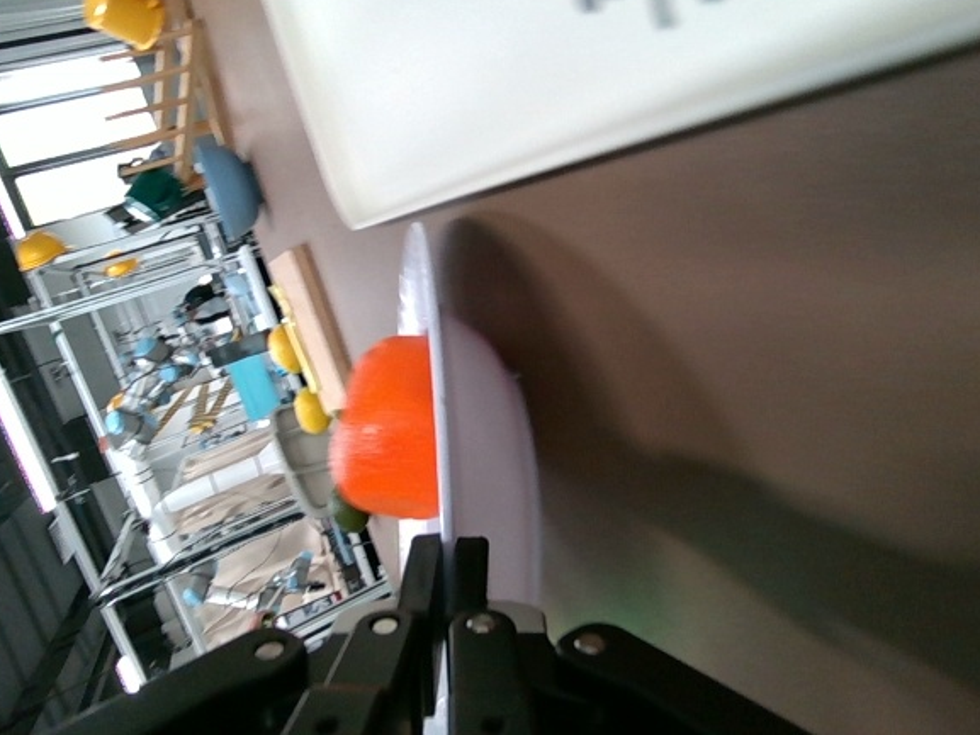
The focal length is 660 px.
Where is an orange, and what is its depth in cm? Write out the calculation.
Location: (394, 428)
Endpoints: (378, 342), (385, 515)
Size in the image = sqrt((385 - 378)^2 + (515 - 342)^2) = 173 px
Actual size: about 6.3 cm
Depth = focal length * actual size / size in the image = 660 * 6.3 / 173 = 24.0 cm
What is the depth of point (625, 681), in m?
0.10
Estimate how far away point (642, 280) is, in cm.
16.1
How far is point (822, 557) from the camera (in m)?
0.14
